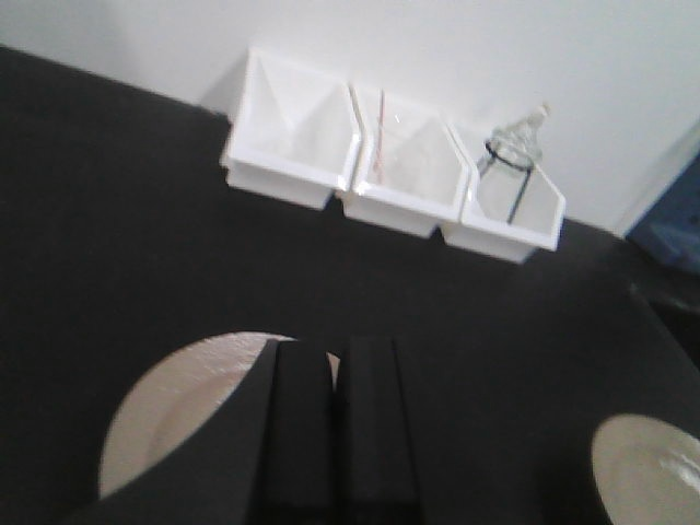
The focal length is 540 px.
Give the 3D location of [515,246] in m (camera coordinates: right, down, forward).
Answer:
(0.259, 0.011, 0.785)

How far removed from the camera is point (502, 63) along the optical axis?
2.767ft

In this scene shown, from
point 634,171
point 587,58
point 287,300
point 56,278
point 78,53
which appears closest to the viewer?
point 56,278

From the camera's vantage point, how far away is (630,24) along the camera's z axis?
32.37 inches

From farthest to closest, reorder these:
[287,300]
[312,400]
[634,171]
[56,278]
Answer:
[634,171]
[287,300]
[56,278]
[312,400]

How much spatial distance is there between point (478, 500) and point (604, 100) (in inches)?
37.92

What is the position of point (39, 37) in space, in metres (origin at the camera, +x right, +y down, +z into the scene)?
(-0.414, -0.281, 0.759)

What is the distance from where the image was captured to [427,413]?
91mm

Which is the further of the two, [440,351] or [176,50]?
[176,50]

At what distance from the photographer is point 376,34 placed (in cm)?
79.8

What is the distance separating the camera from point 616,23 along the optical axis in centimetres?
82.0

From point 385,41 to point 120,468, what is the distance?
0.68m

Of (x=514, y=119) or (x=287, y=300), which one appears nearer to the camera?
(x=287, y=300)

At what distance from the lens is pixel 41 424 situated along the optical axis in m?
0.37

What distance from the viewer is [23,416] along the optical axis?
371 millimetres

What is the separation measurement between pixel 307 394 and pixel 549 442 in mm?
523

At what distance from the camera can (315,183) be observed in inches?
26.49

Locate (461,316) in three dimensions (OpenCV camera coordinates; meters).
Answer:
(0.149, 0.094, 0.653)

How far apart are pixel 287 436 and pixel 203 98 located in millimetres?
810

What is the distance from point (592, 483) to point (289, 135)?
0.60 metres

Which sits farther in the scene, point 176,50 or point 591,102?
point 591,102

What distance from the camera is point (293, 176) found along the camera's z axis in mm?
662

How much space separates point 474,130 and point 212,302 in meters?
0.57
